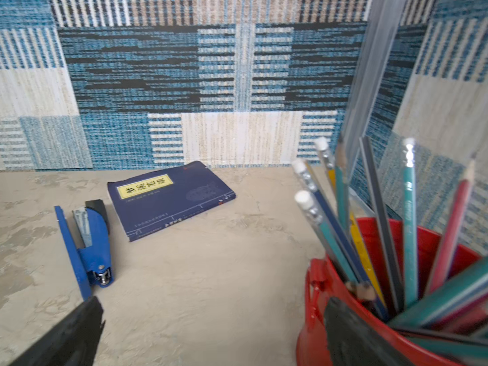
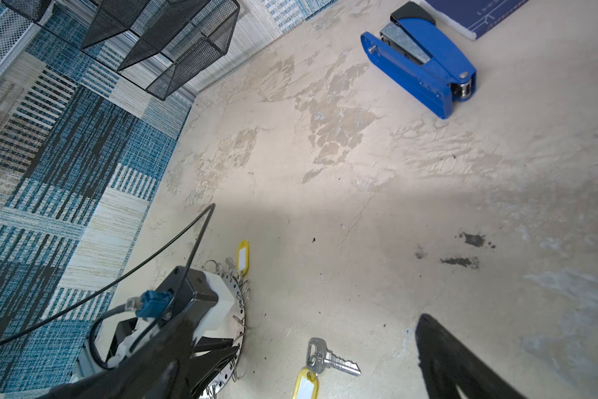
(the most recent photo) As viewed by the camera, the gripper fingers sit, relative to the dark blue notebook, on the left.
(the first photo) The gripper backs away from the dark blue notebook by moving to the right.
